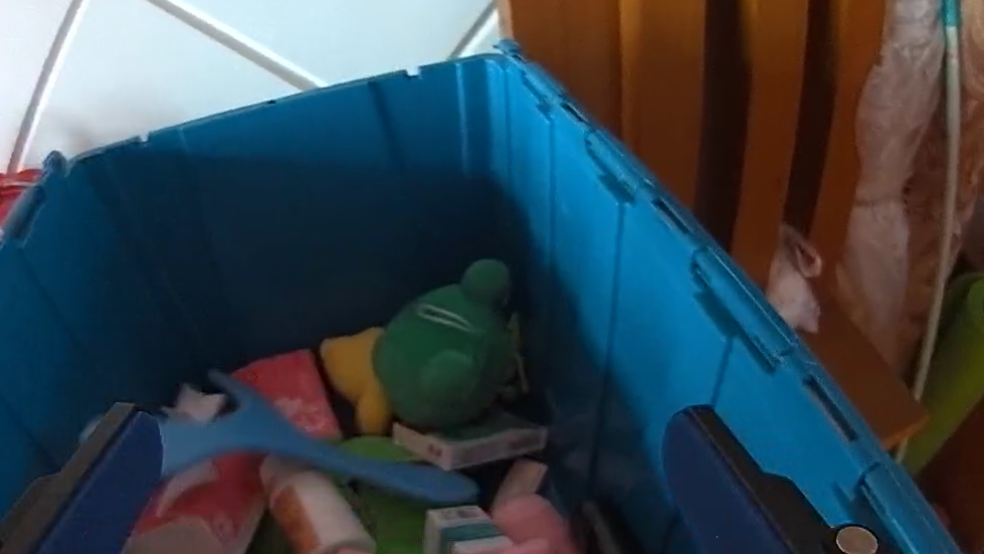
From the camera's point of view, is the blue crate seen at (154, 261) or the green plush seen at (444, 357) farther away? blue crate
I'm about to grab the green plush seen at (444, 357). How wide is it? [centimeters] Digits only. 11.6
